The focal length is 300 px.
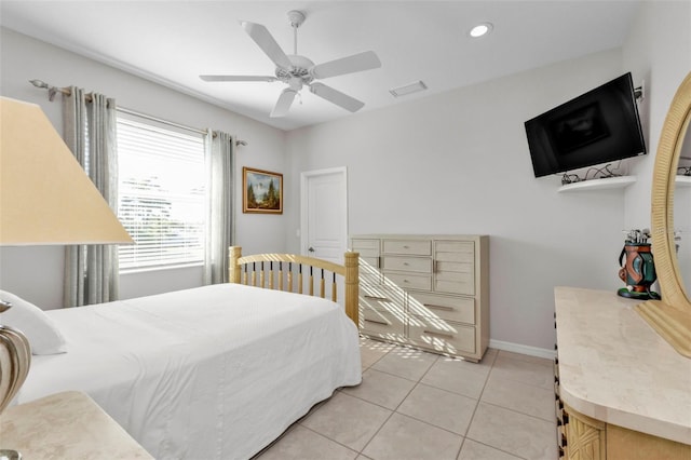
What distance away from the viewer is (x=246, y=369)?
5.12ft

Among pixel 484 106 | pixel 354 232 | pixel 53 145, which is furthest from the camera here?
pixel 354 232

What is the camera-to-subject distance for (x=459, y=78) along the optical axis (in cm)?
304

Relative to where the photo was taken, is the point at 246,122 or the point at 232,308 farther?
the point at 246,122

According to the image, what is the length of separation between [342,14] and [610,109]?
191cm

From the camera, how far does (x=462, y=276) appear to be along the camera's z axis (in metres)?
2.83

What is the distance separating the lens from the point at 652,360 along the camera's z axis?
2.89 ft

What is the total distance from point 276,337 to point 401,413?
1037mm

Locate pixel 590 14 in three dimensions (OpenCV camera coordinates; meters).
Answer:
(1.74, -1.53, 2.14)

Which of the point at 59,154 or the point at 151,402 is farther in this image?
the point at 151,402

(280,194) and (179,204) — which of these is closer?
(179,204)

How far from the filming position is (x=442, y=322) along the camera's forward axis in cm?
295

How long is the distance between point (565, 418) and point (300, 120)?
414 cm

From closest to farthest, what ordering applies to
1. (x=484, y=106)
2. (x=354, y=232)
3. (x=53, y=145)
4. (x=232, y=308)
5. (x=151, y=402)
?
(x=53, y=145)
(x=151, y=402)
(x=232, y=308)
(x=484, y=106)
(x=354, y=232)

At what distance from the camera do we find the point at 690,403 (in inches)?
26.0

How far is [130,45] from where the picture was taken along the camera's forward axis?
2.51 metres

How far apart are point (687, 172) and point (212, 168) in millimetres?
3826

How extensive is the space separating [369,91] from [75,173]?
3.20 meters

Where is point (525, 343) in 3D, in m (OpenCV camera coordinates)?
(1.76, 1.12, 2.95)

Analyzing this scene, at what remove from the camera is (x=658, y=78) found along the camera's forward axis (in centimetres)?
165

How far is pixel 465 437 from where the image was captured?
5.90 feet

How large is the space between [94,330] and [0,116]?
147cm

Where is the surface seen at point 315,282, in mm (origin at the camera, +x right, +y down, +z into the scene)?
(-427, 754, 4336)
